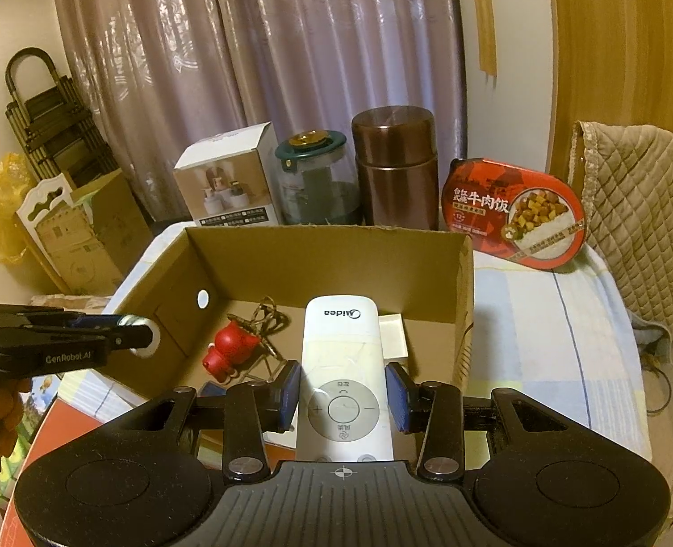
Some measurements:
the point at (428, 281) z-depth: 0.334 m.
distance from the point at (286, 278) to the point at (266, 233): 0.066 m.
the point at (372, 397) to the point at (478, 411) straight line: 0.050 m.
the point at (266, 233) range from camera: 0.355 m.
lens-to-point at (478, 411) distance: 0.083 m.
